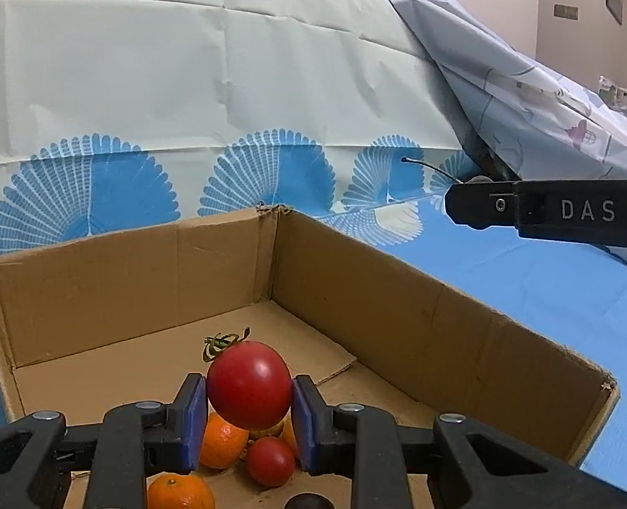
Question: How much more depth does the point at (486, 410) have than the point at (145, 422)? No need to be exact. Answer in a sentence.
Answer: From the viewpoint, the point at (486, 410) is farther than the point at (145, 422) by approximately 8 inches.

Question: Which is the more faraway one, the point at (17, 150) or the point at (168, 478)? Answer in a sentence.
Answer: Comparing how far the point at (17, 150) and the point at (168, 478) are from the camera, the farther is the point at (17, 150).

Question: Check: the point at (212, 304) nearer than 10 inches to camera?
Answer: No.

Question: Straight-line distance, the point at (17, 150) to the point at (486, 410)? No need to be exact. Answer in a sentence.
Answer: The estimated distance from the point at (486, 410) to the point at (17, 150) is 22 inches.

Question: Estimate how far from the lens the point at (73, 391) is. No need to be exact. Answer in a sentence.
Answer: The camera sees the point at (73, 391) at a depth of 12 inches.

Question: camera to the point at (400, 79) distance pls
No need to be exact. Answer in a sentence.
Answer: The range from the camera to the point at (400, 79) is 36 inches.

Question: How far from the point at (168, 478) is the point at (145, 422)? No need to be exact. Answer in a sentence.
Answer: In the real scene, the point at (145, 422) and the point at (168, 478) are separated by 6 inches, point to point.

